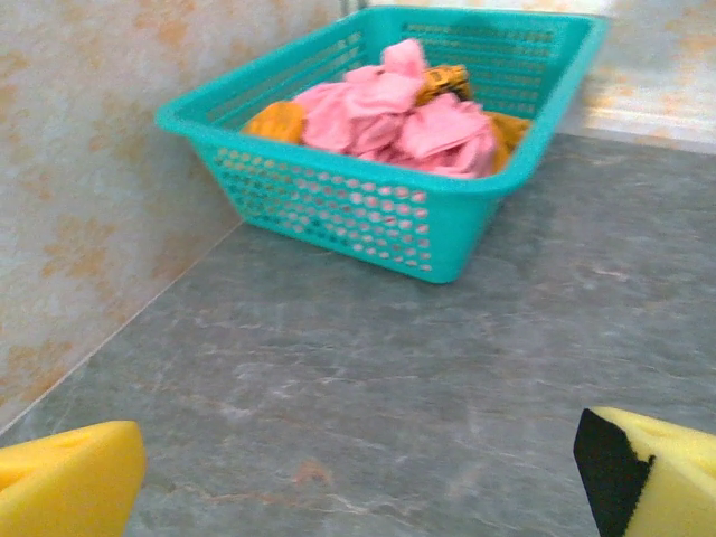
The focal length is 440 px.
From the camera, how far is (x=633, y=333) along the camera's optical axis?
270 millimetres

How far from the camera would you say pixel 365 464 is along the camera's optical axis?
222 mm

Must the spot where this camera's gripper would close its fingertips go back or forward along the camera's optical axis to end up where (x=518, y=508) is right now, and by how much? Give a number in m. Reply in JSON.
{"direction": "forward", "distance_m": 0.108}

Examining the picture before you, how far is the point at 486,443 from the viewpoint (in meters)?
0.23

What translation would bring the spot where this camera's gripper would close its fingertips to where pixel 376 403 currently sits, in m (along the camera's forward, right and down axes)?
(0.154, 0.012, 0.041)

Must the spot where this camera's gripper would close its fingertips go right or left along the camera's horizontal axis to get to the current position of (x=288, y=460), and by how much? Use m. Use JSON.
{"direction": "left", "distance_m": 0.034}

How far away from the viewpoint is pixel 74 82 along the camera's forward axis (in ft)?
0.93

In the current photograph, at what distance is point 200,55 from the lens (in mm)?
368

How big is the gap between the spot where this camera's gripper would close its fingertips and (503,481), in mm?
154

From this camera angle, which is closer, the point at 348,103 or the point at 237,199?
the point at 348,103

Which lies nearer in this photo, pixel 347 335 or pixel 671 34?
pixel 347 335

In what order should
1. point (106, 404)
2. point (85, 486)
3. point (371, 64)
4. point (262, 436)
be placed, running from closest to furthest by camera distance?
point (85, 486) < point (262, 436) < point (106, 404) < point (371, 64)

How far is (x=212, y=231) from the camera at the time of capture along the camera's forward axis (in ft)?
1.40

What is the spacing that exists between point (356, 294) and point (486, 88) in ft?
1.04

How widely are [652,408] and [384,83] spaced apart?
0.27 metres

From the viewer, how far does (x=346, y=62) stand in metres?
0.48

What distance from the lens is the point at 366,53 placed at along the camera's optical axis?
19.94 inches

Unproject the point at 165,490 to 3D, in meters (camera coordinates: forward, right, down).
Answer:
(0.219, -0.094, 0.111)

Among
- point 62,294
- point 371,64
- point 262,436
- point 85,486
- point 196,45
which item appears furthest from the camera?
point 371,64

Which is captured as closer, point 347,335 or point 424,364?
point 424,364

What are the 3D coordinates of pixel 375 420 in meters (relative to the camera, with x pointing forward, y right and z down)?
(0.240, 0.012, 0.082)

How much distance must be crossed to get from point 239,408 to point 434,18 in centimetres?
45.2

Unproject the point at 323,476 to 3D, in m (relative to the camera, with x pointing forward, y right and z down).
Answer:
(0.219, -0.014, 0.103)

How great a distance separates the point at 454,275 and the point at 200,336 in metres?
0.18

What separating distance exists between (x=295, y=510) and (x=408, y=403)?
8.0 centimetres

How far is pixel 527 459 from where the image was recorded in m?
0.22

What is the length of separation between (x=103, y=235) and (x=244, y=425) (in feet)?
0.62
